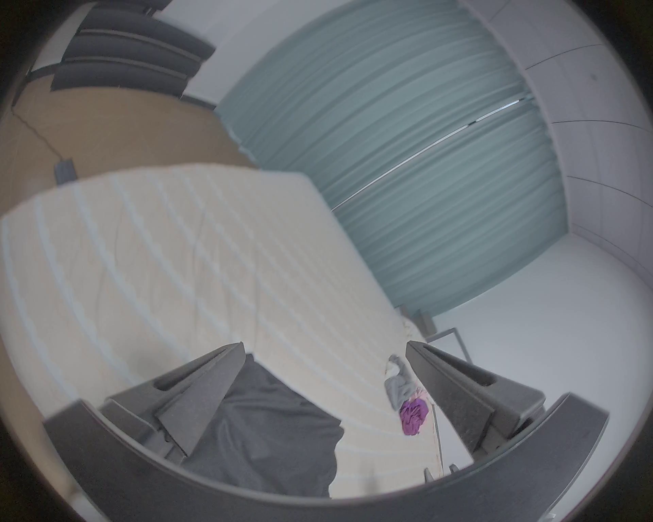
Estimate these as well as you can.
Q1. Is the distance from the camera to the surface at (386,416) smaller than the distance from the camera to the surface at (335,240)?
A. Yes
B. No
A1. A.

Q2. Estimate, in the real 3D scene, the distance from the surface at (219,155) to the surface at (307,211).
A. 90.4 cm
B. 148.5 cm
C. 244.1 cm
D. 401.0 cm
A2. A.

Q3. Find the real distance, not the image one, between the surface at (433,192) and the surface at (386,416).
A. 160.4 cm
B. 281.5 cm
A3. A.

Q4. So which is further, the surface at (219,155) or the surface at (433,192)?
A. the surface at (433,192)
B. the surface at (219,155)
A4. A.

